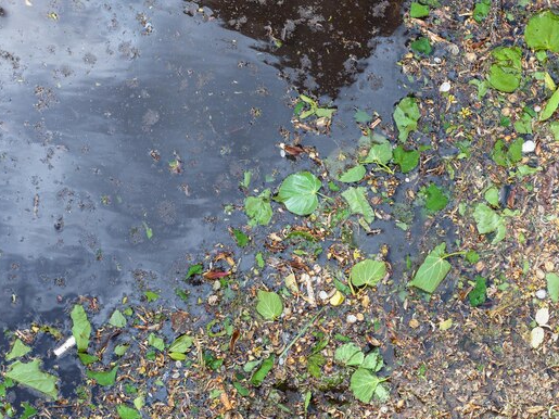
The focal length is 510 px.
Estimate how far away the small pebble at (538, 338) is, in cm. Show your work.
Edge pixels: (538, 326), (536, 348)
True span ~ 9.7 cm
Span in the image = sqrt((538 - 536)**2 + (348 - 326)**2) = 22 px
Depth = focal length * true span / span in the image = 510 * 9.7 / 22 = 224.9 cm
